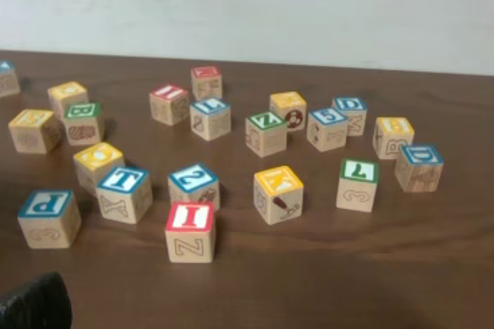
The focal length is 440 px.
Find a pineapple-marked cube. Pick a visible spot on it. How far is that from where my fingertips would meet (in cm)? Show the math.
Where the fingertips would meet: at (281, 309), depth ≈ 9.5 cm
Pineapple-marked cube: at (34, 128), depth ≈ 39.0 cm
Forward = object depth − fingertip depth = 39.0 − 9.5 = 29.5 cm
Right of the fingertips ≈ -22.2 cm
Down from the fingertips ≈ -5.3 cm
Total distance = √(forward² + right² + down²) = √(29.5² + (-22.2)² + (-5.3)²) = 37.3 cm
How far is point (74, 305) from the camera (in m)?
0.273
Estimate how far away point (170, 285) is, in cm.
28.9
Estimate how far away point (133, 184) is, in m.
0.327
